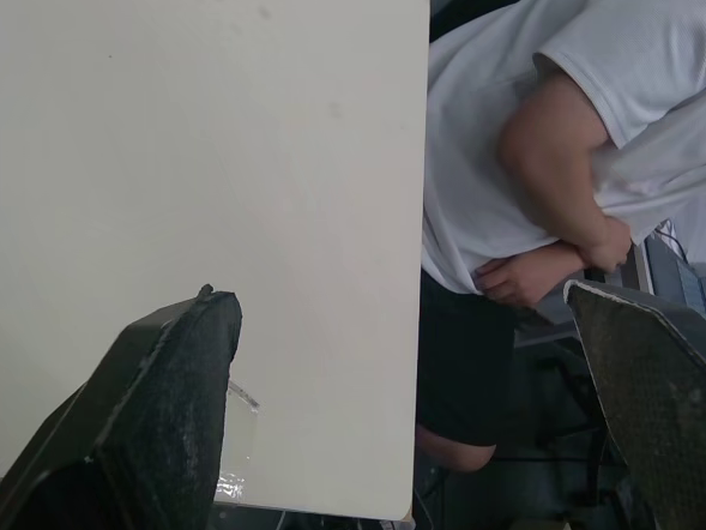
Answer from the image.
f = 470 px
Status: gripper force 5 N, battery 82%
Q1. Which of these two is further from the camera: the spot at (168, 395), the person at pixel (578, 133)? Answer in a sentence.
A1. The person at pixel (578, 133) is farther.

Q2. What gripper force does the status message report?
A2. The reported gripper force is 5 N.

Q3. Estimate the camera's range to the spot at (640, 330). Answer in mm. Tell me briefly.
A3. Close to 75 mm.

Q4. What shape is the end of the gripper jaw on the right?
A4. It is angular and tapers to a blunt point at the top.

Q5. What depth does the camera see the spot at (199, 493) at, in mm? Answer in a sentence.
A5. It's 77 mm away.

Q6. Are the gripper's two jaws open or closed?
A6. Wide open

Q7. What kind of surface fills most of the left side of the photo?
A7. It is a plain, pale tabletop with a smooth finish.

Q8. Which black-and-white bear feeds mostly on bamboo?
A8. The giant panda

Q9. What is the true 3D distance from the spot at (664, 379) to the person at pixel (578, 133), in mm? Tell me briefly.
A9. Around 542 mm.

